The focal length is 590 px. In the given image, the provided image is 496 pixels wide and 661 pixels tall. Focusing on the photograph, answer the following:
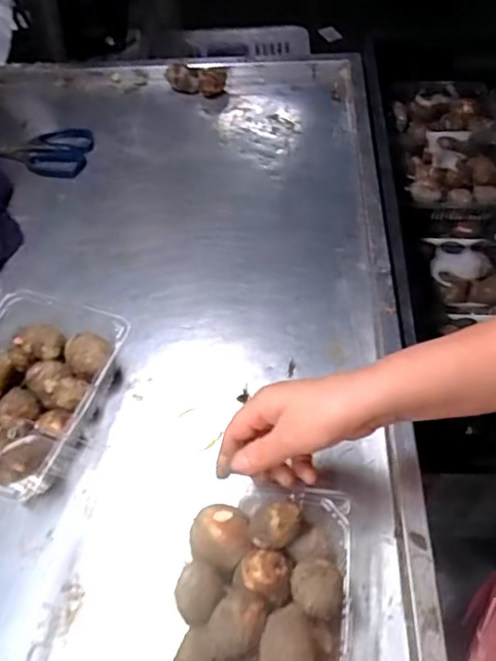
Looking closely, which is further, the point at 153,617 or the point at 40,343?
the point at 40,343

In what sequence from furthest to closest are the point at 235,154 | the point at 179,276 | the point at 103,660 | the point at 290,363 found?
the point at 235,154 > the point at 179,276 > the point at 290,363 > the point at 103,660

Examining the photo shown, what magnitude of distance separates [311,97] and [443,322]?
330mm

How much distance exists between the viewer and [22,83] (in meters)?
0.80

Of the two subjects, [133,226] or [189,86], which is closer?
[133,226]

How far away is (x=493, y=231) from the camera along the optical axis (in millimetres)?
789

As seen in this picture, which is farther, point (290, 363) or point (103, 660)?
point (290, 363)

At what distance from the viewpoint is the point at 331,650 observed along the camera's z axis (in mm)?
397

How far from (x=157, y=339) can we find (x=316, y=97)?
386mm

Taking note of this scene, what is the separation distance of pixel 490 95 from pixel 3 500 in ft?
2.63

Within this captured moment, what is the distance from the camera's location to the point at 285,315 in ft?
1.90

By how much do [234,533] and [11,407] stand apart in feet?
0.71

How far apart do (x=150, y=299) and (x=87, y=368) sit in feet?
0.36

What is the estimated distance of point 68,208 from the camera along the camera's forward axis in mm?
674

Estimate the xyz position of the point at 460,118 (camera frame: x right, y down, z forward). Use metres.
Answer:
(0.299, -0.298, 0.806)

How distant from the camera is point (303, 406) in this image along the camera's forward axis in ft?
1.33

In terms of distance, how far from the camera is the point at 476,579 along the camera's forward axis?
1123 mm

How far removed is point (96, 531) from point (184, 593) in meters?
0.12

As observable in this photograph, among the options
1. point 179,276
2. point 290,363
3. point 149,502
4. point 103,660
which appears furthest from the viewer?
point 179,276

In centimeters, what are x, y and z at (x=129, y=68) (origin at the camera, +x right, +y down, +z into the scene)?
(-15.9, -35.1, 78.4)

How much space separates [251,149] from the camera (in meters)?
0.71

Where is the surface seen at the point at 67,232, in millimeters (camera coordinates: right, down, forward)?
(-197, -107, 654)

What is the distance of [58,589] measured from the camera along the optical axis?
0.46 m
